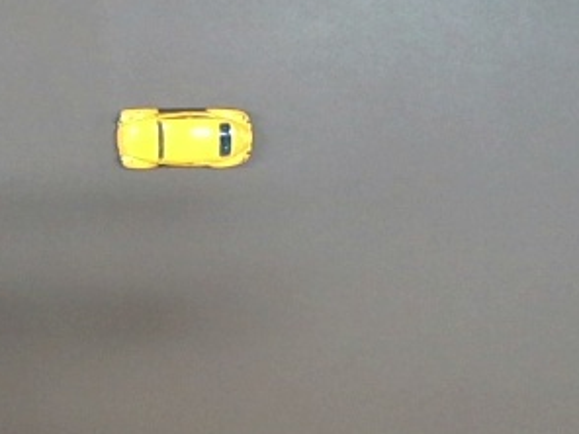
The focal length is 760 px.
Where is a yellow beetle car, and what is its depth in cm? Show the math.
Location: (151, 135)
Edge pixels: (116, 138), (251, 138)
Apparent size = 251 - 116 = 135 px
Actual size ≈ 10.3 cm
Depth = focal length · actual size / apparent size = 760 · 10.3 / 135 = 58.0 cm
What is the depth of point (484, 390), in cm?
63.6
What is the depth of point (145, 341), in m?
0.637
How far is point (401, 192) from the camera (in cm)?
61.0
